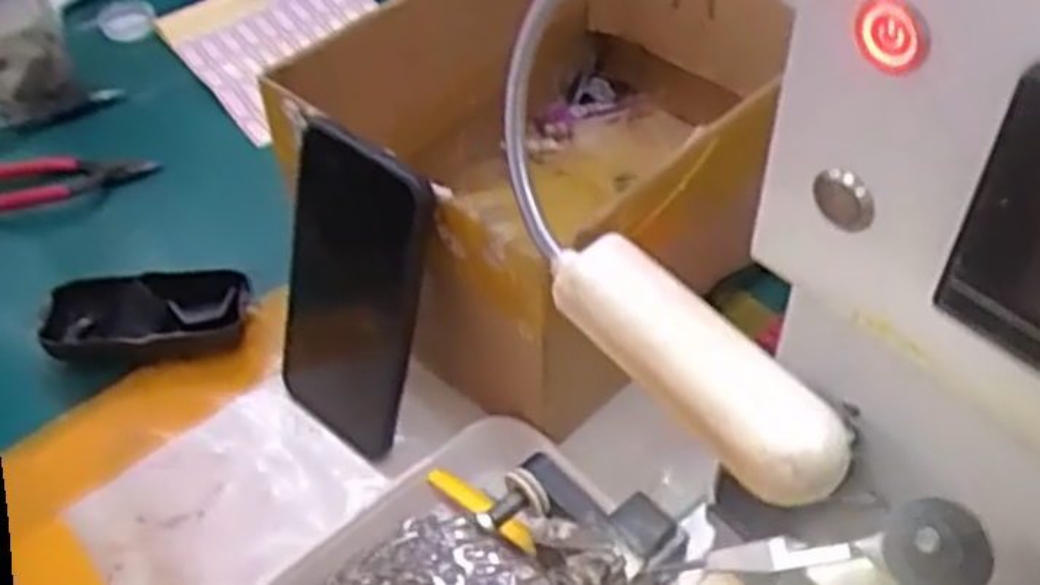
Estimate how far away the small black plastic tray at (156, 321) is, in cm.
57.9
